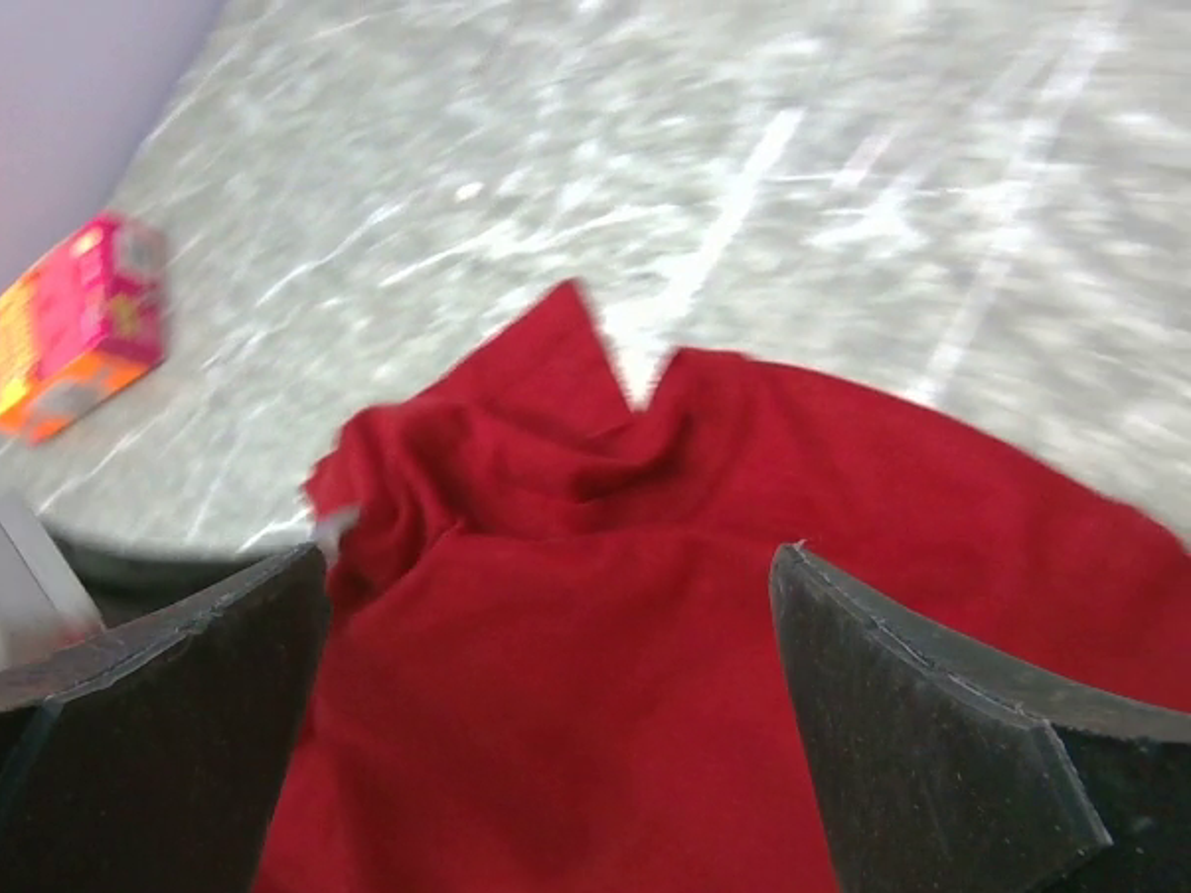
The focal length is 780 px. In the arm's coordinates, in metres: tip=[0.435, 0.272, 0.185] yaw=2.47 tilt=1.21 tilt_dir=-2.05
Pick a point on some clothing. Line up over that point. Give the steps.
Clothing: at (552, 759)
Spot straight below the gripper: (766, 629)
Offset right in the image ≈ -0.089 m
Offset up in the image ≈ -0.048 m
Image right, in the arm's axes = (cos(yaw), sin(yaw)) = (cos(2.47), sin(2.47)) = (-0.783, 0.622)
Image up, in the arm's axes = (-sin(yaw), cos(yaw)) = (-0.622, -0.783)
Move = offset right × image right + offset up × image up = -0.089 × (-0.783, 0.622) + (-0.048) × (-0.622, -0.783) = (0.100, -0.018) m
Target = tip + move = (0.435, 0.272) + (0.100, -0.018) = (0.535, 0.254) m
Distance to move = √(0.100² + (-0.018)²) = 0.102 m
Lined up before the move (within 0.02 m)? 0.102 ≥ 0.02, so no
